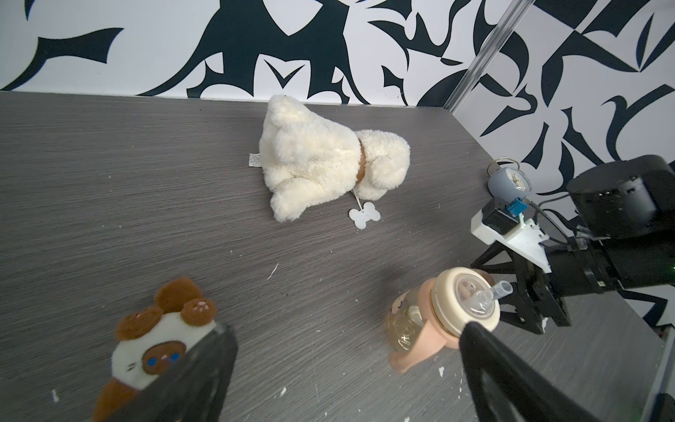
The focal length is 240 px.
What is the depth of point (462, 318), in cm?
20.1
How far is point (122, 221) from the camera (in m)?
0.271
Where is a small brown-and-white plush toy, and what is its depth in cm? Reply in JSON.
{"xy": [158, 333], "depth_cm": 19.6}
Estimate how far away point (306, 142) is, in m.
0.276
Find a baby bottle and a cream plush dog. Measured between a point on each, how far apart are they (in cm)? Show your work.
Baby bottle: at (453, 299), depth ≈ 20.9 cm
Cream plush dog: at (320, 160), depth ≈ 31.5 cm
Gap in the image plane ≈ 18.5 cm
Depth gap = 31.5 - 20.9 = 10.6 cm
Straight-line distance = √(gap in the image plane² + depth gap²) = √(18.5² + 10.6²) = 21.3 cm
